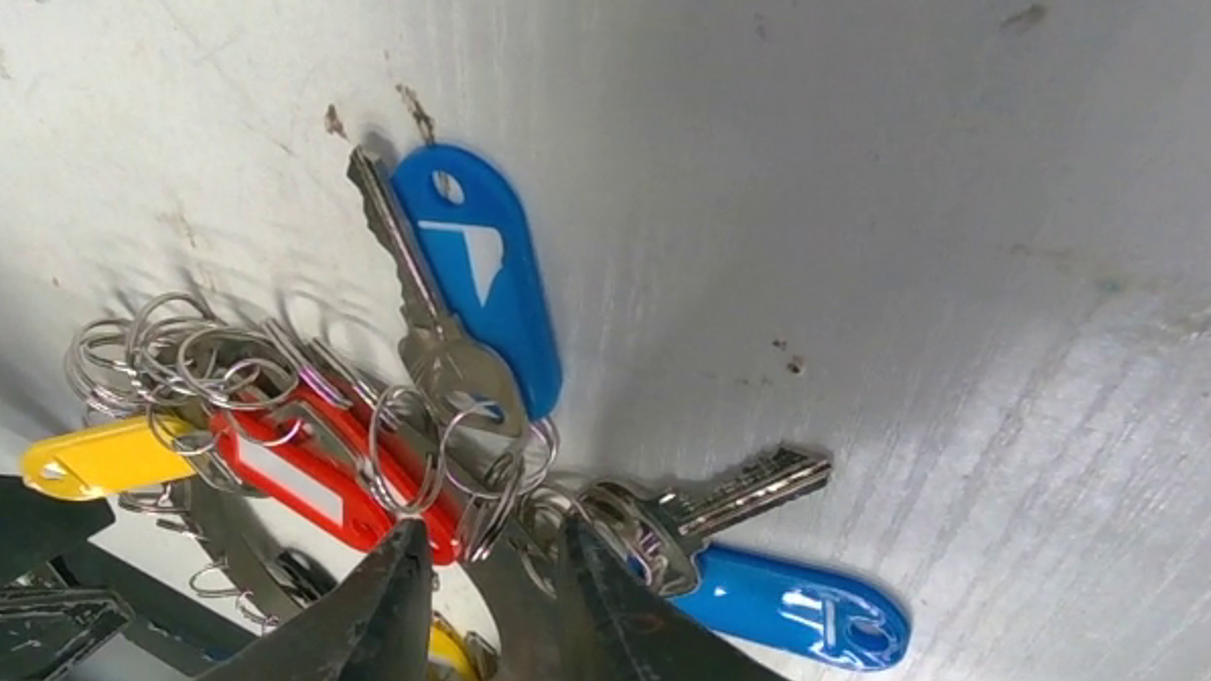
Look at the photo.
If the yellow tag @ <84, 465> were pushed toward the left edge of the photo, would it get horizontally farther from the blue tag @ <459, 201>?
yes
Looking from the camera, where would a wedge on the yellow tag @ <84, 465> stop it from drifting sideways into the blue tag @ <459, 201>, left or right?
right
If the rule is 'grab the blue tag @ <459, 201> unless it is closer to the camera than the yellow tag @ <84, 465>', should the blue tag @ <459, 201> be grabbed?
no
